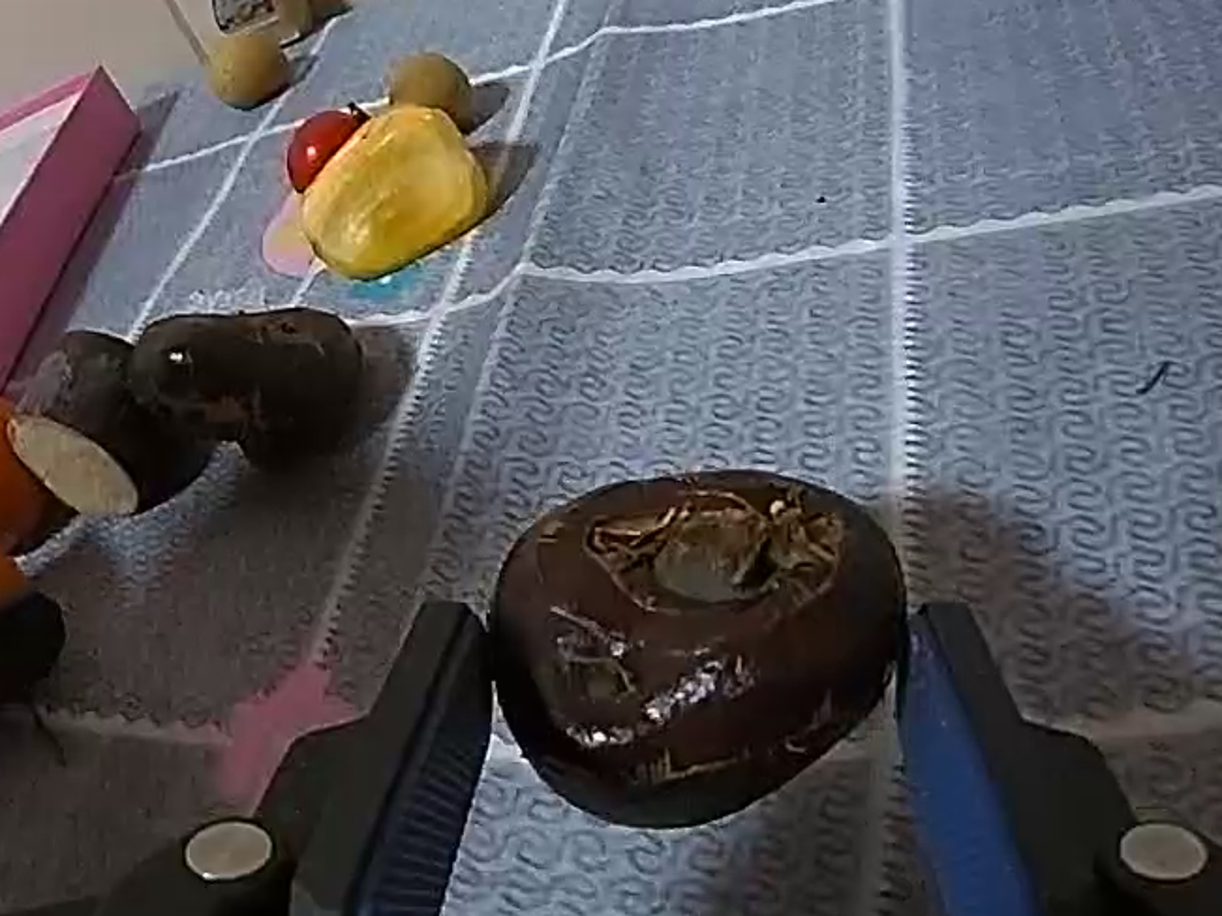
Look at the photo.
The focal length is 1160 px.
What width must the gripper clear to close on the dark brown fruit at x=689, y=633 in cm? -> About 4.2 centimeters.
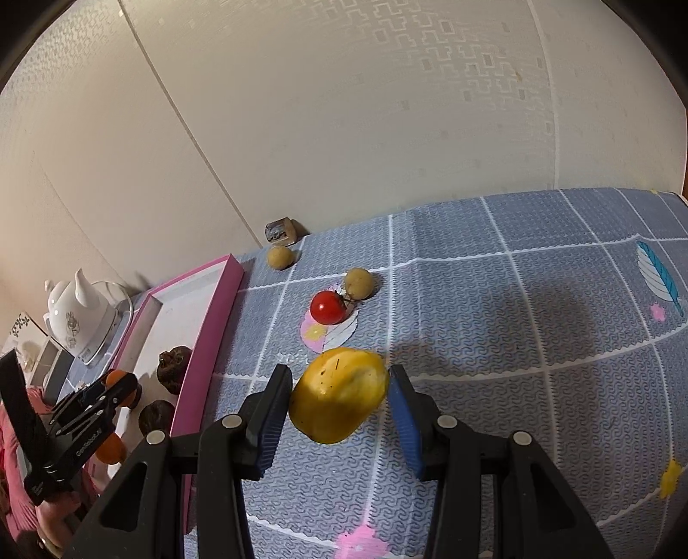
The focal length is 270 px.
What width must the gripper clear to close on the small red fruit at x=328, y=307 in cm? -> About 2.7 centimeters.
